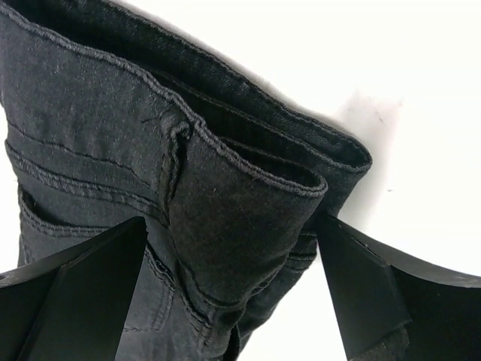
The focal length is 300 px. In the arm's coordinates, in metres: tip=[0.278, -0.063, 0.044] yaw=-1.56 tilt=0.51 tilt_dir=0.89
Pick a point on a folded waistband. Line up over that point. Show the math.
Folded waistband: pixel (248, 189)
Spot straight below the gripper: (232, 220)
Offset right in the picture: about 0.018 m
Offset up in the picture: about 0.037 m
Picture right, in the arm's axes = (cos(yaw), sin(yaw)) = (cos(-1.56), sin(-1.56)) = (0.011, -1.000)
Picture up, in the arm's axes = (-sin(yaw), cos(yaw)) = (1.000, 0.011)
Move = offset right * picture right + offset up * picture up = 0.018 * (0.011, -1.000) + 0.037 * (1.000, 0.011) = (0.037, -0.018) m
New position = tip + move = (0.278, -0.063) + (0.037, -0.018) = (0.315, -0.081) m
Distance to move = sqrt(0.037^2 + (-0.018)^2) = 0.041 m
Already lined up (within 0.02 m)? 0.041 >= 0.02, so no
